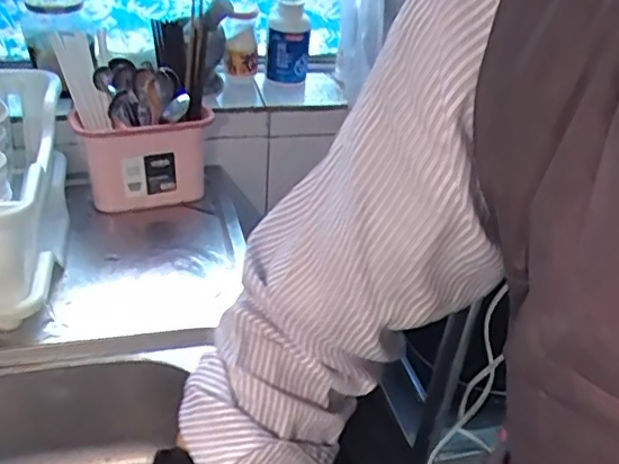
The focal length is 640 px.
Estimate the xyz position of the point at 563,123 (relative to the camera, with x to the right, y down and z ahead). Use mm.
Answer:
(81, -35, 205)

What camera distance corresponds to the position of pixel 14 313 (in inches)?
27.02

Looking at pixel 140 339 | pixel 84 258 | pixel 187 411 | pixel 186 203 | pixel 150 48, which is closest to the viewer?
pixel 187 411

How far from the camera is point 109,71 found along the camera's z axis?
90.5 cm

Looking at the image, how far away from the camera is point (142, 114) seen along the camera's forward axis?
3.012 ft

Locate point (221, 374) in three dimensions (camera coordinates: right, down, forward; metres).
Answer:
(-0.053, 0.086, 0.387)

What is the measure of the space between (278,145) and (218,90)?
132 mm

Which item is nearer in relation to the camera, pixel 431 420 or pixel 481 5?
pixel 481 5

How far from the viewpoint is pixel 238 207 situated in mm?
1043

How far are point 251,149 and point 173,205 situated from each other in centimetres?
18.2

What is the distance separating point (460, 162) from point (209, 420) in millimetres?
211

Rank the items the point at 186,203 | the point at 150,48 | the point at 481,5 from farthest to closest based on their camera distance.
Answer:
the point at 150,48 > the point at 186,203 > the point at 481,5

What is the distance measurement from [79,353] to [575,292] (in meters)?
0.62

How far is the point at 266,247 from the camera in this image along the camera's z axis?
1.307ft

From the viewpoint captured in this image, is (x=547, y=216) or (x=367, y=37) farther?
(x=367, y=37)

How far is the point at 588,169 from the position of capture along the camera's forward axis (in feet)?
0.64

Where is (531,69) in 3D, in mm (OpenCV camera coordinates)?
(73, -53, 211)

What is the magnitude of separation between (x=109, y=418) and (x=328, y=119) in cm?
59.5

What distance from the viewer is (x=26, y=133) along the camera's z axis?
3.205 feet

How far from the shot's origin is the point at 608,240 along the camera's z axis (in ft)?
0.60

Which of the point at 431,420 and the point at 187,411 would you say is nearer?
the point at 187,411

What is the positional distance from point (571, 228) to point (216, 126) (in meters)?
0.83

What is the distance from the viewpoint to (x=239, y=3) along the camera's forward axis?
1.04 metres
